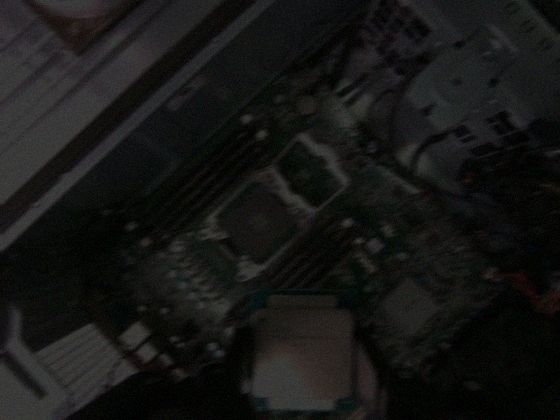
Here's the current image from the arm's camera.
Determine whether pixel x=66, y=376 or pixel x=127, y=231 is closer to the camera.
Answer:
Pixel x=66, y=376
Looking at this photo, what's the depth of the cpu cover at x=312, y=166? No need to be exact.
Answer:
35 centimetres
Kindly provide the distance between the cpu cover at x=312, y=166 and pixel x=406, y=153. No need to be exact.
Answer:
10 centimetres
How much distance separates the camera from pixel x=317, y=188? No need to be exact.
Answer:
35 centimetres
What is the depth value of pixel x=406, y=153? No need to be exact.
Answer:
37 centimetres
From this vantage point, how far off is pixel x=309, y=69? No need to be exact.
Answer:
36 centimetres
